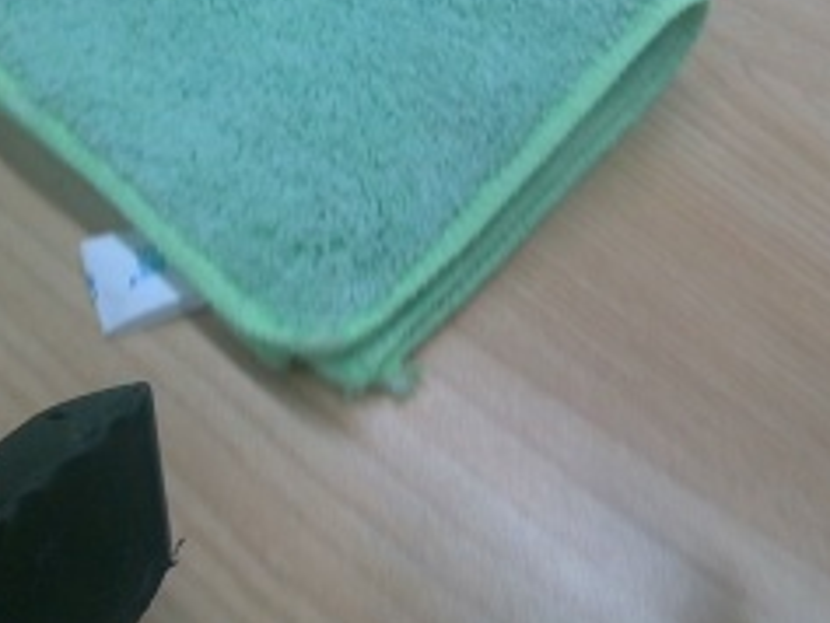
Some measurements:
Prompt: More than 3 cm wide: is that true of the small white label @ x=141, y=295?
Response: No

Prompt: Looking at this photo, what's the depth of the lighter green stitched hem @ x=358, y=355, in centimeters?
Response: 14.1 cm

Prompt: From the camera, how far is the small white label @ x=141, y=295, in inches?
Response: 5.8 in

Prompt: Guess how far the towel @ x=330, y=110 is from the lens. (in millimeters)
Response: 154 mm

